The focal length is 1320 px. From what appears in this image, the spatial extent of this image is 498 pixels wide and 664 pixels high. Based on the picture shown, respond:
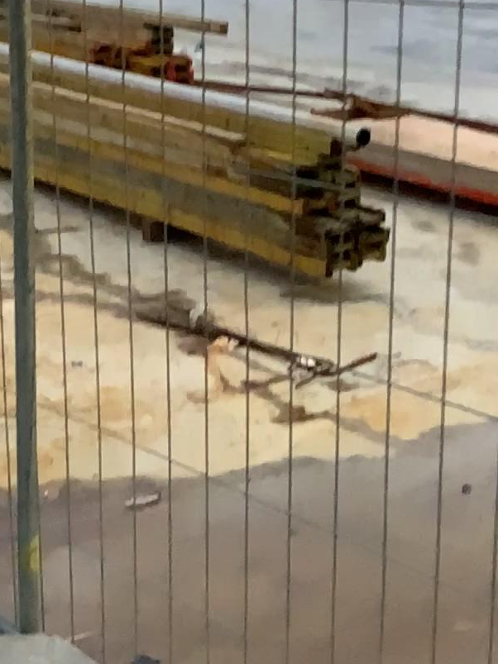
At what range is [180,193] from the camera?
231 cm

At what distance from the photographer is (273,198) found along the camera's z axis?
2161 millimetres

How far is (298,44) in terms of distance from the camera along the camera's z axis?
2.01 metres

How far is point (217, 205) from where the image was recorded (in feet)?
7.42

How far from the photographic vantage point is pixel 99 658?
3.28 m

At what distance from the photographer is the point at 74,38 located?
7.79 ft

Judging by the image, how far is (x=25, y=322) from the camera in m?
2.62

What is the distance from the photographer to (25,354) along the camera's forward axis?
8.68ft

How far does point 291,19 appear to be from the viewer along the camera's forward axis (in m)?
2.01
